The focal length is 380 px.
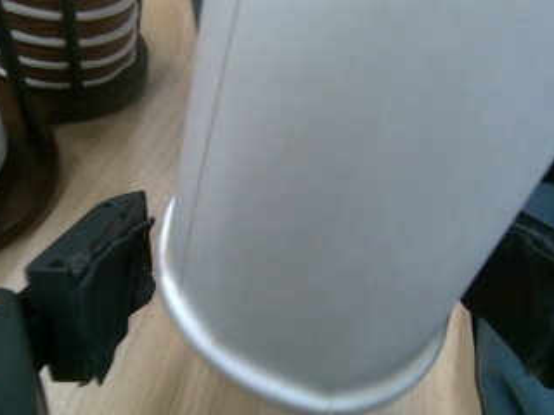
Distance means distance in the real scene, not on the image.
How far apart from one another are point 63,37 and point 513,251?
202mm

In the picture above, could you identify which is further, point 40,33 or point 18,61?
point 40,33

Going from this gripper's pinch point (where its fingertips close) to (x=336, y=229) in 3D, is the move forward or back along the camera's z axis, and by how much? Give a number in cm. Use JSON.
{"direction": "back", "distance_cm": 5.6}

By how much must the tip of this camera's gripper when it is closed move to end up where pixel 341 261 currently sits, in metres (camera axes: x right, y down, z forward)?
(0.005, 0.006, -0.054)

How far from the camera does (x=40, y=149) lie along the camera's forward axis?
18.1 centimetres

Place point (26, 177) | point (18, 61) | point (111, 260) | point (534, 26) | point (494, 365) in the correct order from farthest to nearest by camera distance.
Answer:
point (494, 365) > point (26, 177) > point (18, 61) > point (111, 260) > point (534, 26)

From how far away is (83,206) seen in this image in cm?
18.4

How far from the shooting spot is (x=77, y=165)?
0.641ft

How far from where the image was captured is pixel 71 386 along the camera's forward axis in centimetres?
14.3

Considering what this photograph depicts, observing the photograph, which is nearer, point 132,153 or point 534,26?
point 534,26

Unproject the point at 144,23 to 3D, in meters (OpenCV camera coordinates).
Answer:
(-0.099, -0.138, 0.276)

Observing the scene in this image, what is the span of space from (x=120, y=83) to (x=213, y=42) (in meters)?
0.184

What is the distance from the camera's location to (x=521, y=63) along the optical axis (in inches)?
1.76

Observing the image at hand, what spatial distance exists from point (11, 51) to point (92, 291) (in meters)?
0.126

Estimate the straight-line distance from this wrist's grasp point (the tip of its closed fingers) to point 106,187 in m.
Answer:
0.126

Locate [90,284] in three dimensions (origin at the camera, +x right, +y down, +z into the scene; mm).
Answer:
(-34, 14, 67)

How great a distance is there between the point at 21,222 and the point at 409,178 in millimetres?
174

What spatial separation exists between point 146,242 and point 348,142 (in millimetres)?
59

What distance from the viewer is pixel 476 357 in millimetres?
209

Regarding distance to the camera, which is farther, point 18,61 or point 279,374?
point 18,61

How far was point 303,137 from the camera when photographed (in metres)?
0.050

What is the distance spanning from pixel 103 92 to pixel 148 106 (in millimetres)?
29

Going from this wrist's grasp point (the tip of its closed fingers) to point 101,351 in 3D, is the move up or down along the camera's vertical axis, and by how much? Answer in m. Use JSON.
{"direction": "down", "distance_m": 0.027}

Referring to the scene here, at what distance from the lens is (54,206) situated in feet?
0.588

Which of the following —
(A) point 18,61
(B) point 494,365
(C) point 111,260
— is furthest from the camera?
(B) point 494,365

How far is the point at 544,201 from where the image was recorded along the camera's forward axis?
0.894ft

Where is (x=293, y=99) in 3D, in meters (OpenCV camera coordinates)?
(0.002, -0.014, 0.050)
